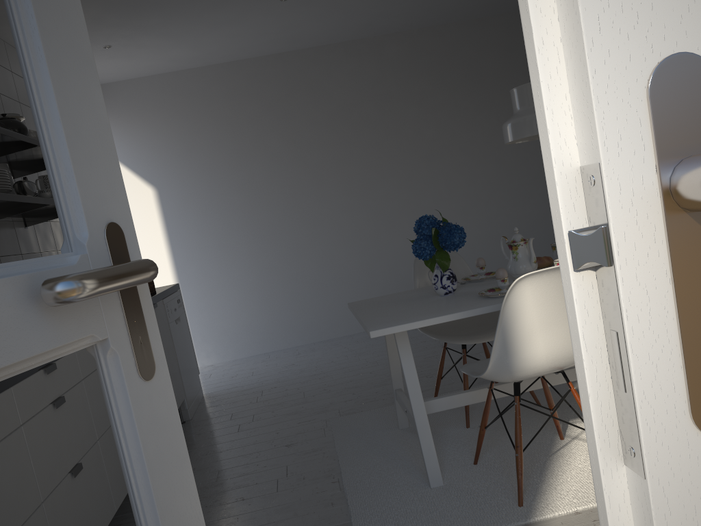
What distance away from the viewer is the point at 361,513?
7.31 ft

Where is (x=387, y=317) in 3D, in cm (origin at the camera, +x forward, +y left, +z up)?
(238, -14, -12)

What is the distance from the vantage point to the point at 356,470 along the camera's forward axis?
260cm

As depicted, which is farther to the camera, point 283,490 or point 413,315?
point 283,490

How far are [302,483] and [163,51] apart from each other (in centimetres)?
356

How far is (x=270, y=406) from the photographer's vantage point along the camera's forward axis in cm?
383

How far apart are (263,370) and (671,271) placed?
4668 mm

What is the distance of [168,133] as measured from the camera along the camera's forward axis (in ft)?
17.3

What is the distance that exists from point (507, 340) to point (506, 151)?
3967 mm

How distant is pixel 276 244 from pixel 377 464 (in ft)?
10.3

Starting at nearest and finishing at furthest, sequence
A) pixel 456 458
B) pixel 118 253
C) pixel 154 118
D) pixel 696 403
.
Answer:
1. pixel 696 403
2. pixel 118 253
3. pixel 456 458
4. pixel 154 118

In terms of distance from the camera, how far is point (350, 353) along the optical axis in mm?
4866

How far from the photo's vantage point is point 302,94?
534 cm

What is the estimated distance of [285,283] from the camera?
5496 millimetres

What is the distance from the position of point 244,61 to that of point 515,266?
3643 millimetres

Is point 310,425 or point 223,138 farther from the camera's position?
point 223,138

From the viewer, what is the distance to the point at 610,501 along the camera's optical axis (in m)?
0.38

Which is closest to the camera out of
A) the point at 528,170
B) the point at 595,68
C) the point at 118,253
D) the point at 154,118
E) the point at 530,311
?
the point at 595,68

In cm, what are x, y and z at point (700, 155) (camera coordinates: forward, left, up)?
(32, -18, 7)

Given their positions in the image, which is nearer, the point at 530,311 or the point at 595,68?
the point at 595,68

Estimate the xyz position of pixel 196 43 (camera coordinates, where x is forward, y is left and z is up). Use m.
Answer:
(4.61, 1.17, 1.85)

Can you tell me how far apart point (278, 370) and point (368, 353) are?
0.71 metres

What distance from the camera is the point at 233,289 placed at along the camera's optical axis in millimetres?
5451
